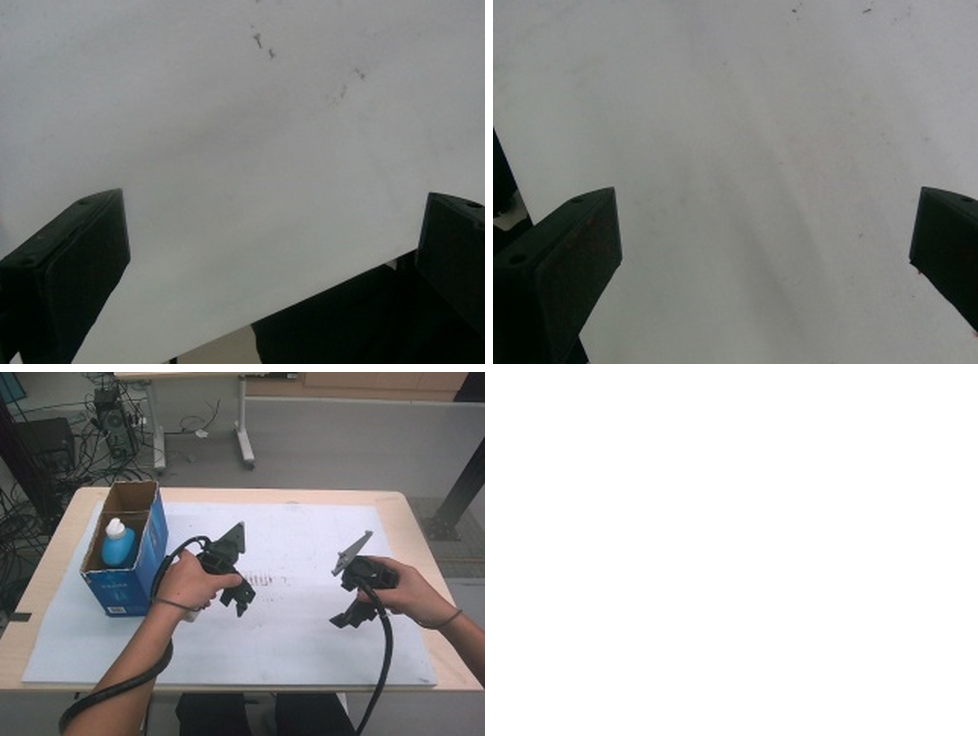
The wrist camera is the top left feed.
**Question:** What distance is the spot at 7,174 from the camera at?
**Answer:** 0.184 metres.

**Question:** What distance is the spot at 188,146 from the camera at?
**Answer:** 0.188 metres.

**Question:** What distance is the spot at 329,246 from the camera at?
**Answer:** 0.214 metres.

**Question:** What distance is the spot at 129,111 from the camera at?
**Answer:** 0.179 metres.

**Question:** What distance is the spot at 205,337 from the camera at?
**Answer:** 0.226 metres.

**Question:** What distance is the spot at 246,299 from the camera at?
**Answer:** 0.220 metres.

